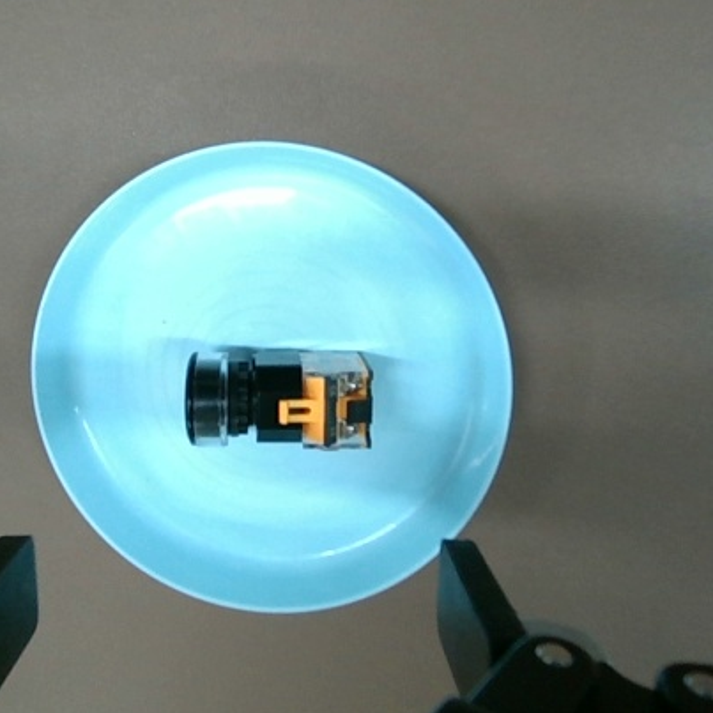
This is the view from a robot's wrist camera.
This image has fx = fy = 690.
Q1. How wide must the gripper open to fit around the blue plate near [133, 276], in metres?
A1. ~0.186 metres

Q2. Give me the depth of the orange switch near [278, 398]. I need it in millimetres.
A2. ~242 millimetres

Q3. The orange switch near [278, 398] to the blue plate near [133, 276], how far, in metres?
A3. ~0.080 metres

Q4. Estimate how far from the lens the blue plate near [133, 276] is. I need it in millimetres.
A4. ~274 millimetres

